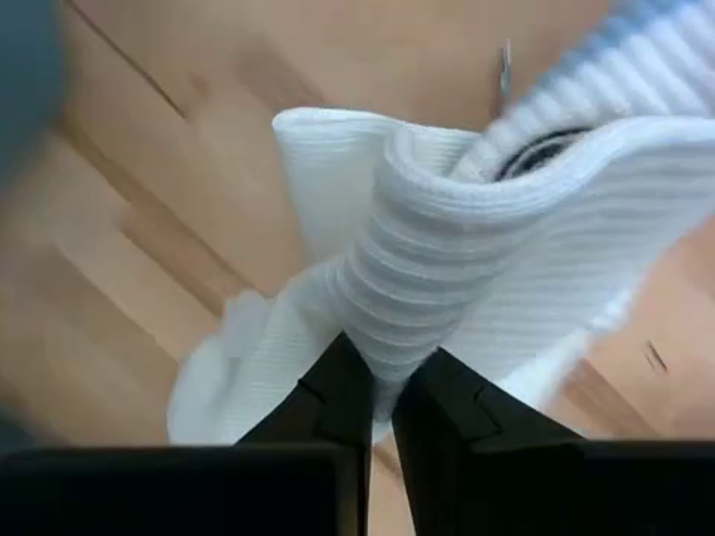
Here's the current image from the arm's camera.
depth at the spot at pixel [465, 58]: 159 mm
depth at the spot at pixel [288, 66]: 169 mm
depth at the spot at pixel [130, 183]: 195 mm
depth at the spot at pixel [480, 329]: 127 mm
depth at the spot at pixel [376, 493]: 221 mm
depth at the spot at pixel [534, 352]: 144 mm
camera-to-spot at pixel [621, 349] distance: 177 mm
